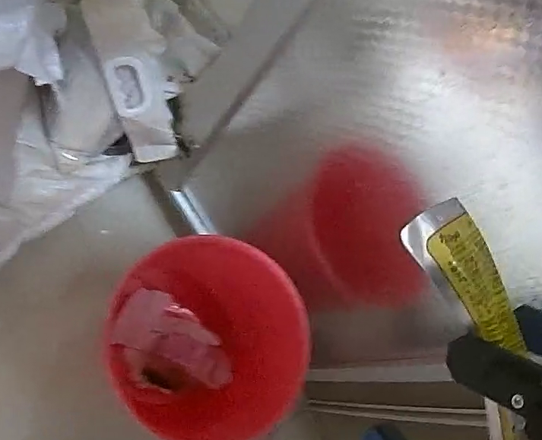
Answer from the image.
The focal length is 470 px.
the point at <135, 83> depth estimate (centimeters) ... 47.7
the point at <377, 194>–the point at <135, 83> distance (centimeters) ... 28.0
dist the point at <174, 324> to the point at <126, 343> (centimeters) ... 7.2
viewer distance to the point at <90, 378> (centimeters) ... 60.9
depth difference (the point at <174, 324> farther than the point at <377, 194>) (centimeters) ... 23.4
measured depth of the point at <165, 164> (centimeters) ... 63.0
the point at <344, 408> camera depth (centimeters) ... 58.2
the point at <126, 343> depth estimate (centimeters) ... 58.7
